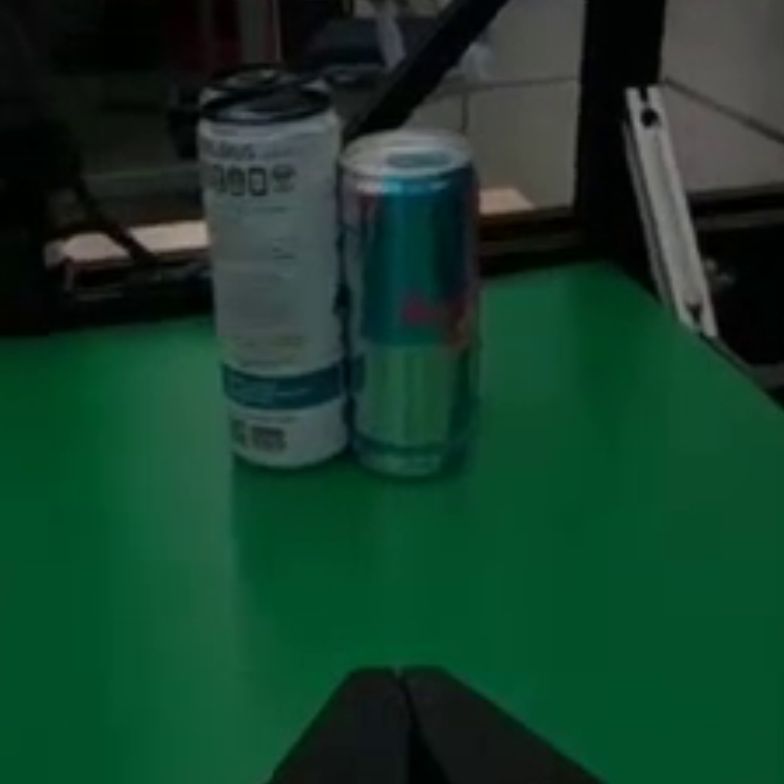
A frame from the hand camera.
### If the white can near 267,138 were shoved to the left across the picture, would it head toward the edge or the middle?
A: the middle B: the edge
B

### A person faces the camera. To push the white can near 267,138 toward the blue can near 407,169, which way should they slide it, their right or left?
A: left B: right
A

